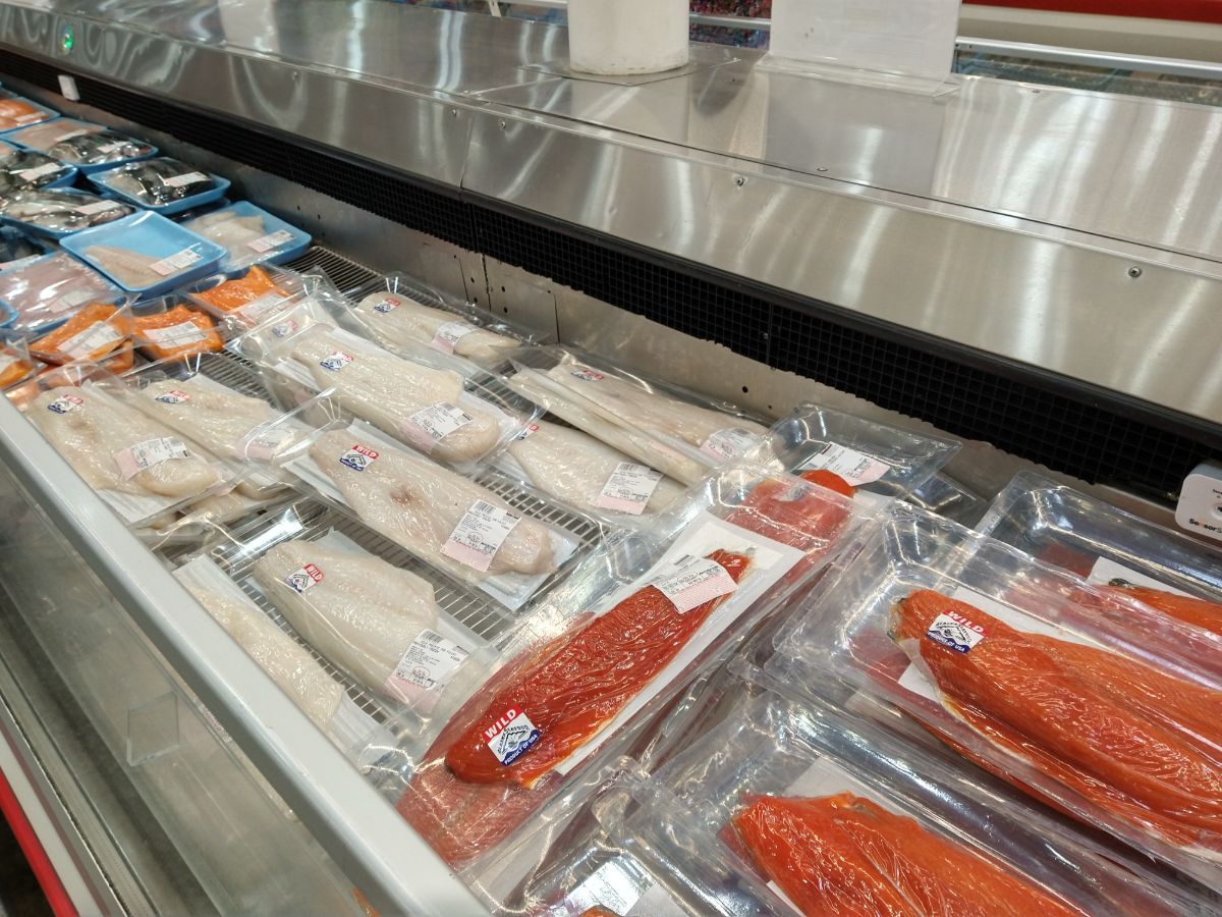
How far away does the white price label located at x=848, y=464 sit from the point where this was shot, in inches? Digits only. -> 47.7
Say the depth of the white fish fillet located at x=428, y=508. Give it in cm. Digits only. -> 122.0
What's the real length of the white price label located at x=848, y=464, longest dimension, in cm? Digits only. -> 8.3
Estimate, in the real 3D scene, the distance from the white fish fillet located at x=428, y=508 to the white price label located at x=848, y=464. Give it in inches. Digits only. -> 18.0
